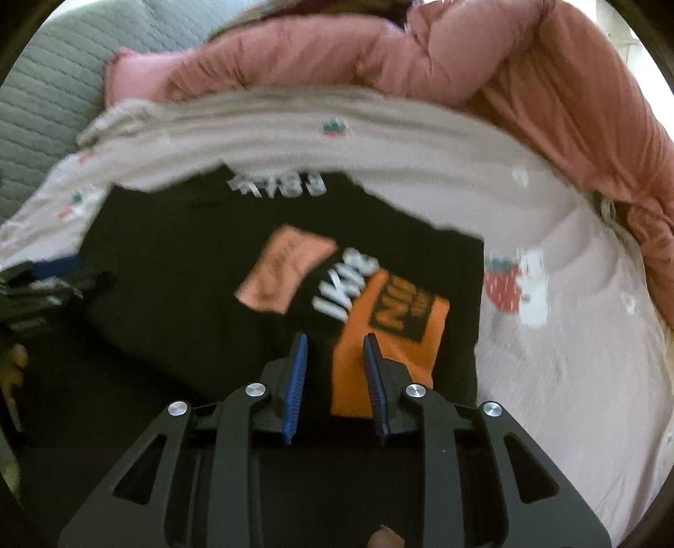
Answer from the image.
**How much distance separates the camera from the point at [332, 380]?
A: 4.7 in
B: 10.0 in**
A

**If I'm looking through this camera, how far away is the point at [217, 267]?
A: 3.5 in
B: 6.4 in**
B

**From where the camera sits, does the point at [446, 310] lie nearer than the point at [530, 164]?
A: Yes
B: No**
A

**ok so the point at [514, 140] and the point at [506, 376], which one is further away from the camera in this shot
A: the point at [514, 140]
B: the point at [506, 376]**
A

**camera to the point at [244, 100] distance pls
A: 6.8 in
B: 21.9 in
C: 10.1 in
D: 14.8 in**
D

